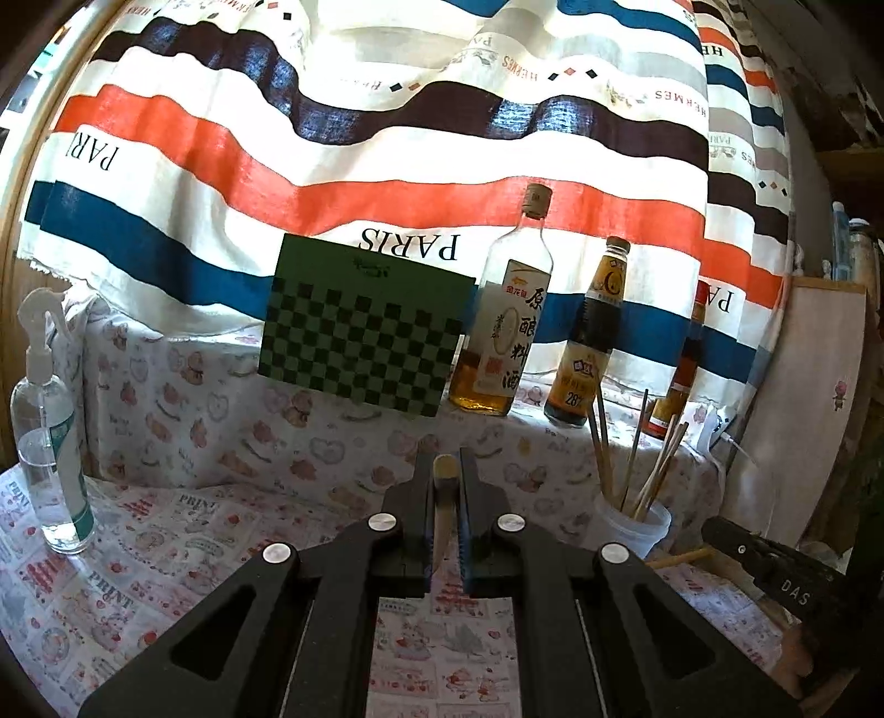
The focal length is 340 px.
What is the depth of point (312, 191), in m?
0.327
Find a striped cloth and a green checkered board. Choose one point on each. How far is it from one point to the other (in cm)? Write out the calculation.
Striped cloth: at (216, 128), depth ≈ 23.2 cm
Green checkered board: at (351, 345), depth ≈ 28.5 cm
Gap across the image ≈ 28.5 cm
Depth gap = 28.5 − 23.2 = 5.3 cm
Distance = √(gap across the image² + depth gap²) = √(28.5² + 5.3²) = 29.0 cm
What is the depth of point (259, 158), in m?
0.288
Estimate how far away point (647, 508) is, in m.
0.326
